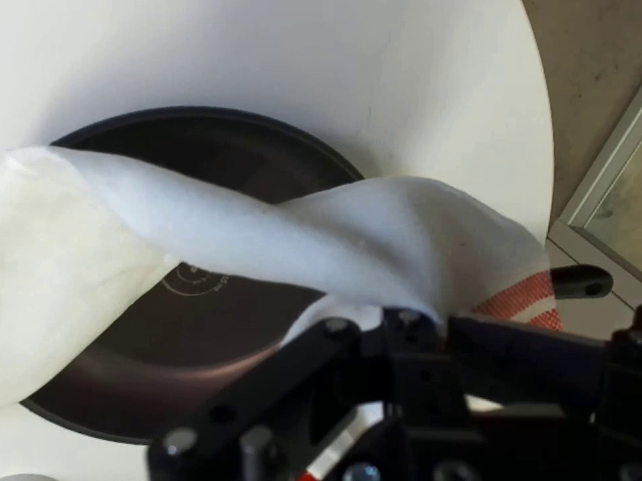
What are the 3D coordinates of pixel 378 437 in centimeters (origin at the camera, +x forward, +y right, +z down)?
(9.1, 1.1, 3.7)

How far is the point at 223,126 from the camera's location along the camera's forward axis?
319 millimetres

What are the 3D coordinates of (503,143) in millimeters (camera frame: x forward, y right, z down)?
(420, 157, -83)

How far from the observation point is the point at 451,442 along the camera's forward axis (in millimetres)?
78

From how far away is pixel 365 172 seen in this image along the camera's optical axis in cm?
40.1

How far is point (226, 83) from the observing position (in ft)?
1.113

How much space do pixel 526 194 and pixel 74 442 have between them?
1.666 ft

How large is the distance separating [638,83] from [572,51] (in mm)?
260

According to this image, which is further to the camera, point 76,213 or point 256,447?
point 76,213

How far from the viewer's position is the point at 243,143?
340 millimetres

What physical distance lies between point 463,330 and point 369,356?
25 millimetres

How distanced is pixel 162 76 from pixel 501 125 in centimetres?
26.9

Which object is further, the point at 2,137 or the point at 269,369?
the point at 2,137

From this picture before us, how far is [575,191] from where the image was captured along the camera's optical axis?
4.999 ft

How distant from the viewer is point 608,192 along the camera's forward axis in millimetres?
1506

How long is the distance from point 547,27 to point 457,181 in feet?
3.322

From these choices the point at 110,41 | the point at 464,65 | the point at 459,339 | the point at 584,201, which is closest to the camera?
the point at 459,339

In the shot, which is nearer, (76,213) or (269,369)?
(269,369)

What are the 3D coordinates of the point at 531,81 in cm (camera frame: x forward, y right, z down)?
(39.4, 16.9, -12.8)

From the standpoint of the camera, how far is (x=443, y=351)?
0.109 m

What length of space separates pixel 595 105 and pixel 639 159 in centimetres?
23.9

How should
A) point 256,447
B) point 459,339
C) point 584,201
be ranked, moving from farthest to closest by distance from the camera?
1. point 584,201
2. point 459,339
3. point 256,447

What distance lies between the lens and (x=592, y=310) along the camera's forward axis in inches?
50.95
